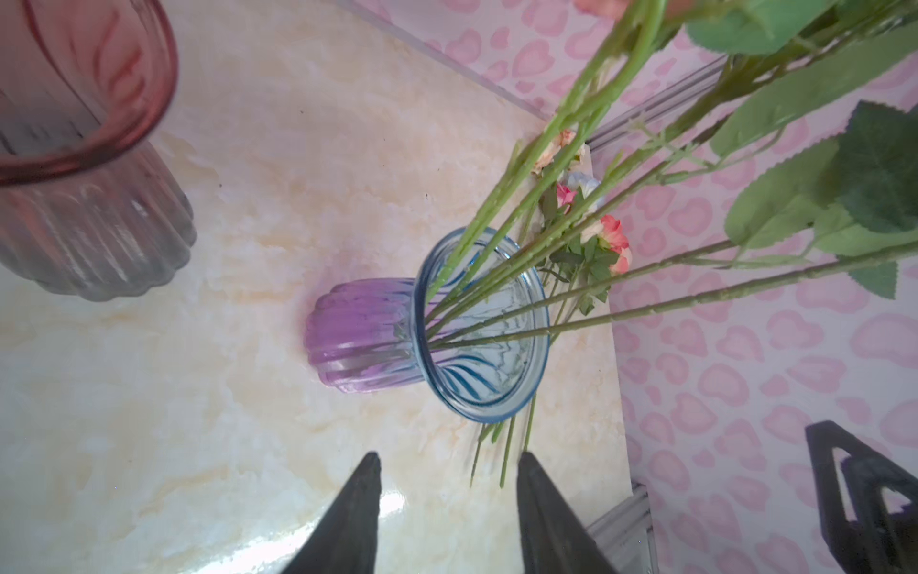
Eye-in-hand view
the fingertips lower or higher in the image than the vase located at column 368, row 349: Lower
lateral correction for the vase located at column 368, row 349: Left
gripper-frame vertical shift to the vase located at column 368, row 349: 6.0 centimetres down
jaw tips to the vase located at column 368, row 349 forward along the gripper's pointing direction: 13.6 centimetres
